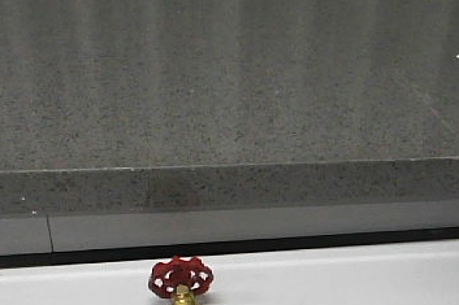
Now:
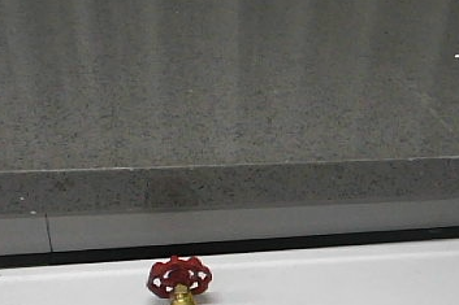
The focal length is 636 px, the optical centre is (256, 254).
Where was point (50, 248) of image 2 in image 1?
[51, 248]
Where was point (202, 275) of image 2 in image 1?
[203, 276]
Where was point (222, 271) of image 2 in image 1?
[224, 272]
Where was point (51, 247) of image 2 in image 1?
[52, 247]
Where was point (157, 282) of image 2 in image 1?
[159, 282]
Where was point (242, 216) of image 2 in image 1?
[243, 216]
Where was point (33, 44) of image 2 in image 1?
[34, 44]
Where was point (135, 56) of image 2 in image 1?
[137, 56]
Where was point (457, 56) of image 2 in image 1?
[458, 56]
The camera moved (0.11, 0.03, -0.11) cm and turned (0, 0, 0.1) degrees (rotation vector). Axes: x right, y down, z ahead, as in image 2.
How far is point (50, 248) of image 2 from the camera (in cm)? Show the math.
Match in image 1: (51, 248)
Lens distortion: small
Corrected for the turn = (51, 248) rotated by (0, 0, -0.1) degrees = (51, 248)
Shift in x = 51 - 50 = 1 px, too small to triangulate
Depth by eye ≈ 56.2 cm
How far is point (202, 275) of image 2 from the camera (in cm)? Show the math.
Match in image 1: (203, 276)
Lens distortion: small
Corrected for the turn = (203, 276) rotated by (0, 0, -0.1) degrees = (203, 276)
Shift in x = 203 - 202 = 1 px, too small to triangulate
Depth by eye ≈ 52.3 cm
